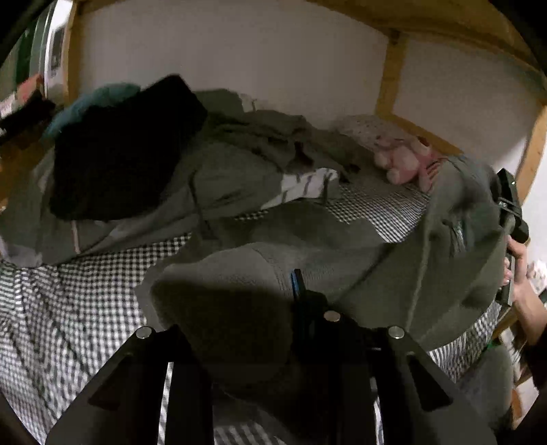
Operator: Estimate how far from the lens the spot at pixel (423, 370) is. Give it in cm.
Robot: 4.4 cm.
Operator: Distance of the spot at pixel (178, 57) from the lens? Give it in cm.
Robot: 68.7 cm.
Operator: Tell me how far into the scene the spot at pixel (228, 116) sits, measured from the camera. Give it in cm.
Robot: 54.2 cm.
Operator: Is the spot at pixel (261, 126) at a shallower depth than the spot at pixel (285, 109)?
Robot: Yep.
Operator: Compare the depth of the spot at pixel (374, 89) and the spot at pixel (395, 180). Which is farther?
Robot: The spot at pixel (374, 89).
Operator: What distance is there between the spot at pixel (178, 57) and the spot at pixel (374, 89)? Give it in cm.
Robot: 128.4 cm.
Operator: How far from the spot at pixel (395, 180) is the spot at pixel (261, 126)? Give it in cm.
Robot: 55.5 cm.
